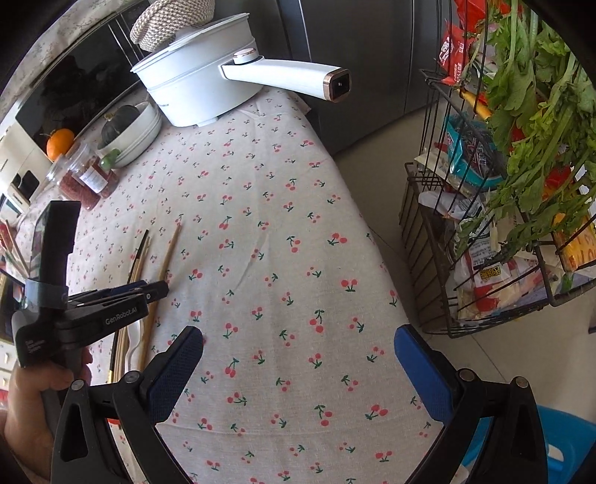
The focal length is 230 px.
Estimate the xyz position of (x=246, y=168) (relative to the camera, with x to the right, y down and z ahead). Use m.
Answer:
(-0.069, -0.121, 0.275)

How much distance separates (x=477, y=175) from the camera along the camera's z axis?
0.175 meters

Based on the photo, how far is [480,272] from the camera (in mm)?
186

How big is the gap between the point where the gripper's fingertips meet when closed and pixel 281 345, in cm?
6.4

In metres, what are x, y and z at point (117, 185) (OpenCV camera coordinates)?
(-0.370, -0.154, 0.336)

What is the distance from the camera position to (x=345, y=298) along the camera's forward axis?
0.187 m

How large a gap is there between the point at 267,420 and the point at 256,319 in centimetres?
9.0

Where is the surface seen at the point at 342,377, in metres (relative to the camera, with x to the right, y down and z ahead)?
(0.033, 0.090, 0.161)

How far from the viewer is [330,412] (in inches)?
5.89

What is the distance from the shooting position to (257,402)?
0.163 meters

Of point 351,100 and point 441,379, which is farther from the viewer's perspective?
point 351,100

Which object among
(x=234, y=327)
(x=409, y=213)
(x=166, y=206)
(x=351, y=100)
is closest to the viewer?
(x=234, y=327)

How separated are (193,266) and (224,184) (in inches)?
4.50

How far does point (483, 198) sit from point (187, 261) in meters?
0.324

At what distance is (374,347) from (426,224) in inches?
9.25

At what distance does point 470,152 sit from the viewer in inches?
6.64

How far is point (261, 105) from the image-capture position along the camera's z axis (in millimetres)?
334

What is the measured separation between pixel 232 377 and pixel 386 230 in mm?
478

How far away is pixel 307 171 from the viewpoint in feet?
0.830

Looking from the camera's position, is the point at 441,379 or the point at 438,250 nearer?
the point at 441,379

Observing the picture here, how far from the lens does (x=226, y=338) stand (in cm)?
19.3

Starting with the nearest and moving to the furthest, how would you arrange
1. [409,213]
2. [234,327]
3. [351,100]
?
[234,327] → [409,213] → [351,100]

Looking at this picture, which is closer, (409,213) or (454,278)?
(454,278)

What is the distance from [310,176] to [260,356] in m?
0.194

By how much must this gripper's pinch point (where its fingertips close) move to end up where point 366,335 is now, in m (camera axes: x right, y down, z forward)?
(0.052, 0.022, 0.043)

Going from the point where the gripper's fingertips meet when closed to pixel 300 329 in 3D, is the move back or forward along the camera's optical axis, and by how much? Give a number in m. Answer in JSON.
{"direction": "forward", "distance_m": 0.055}

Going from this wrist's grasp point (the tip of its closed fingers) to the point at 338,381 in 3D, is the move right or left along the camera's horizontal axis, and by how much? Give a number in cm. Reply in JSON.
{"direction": "right", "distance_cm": 2.9}
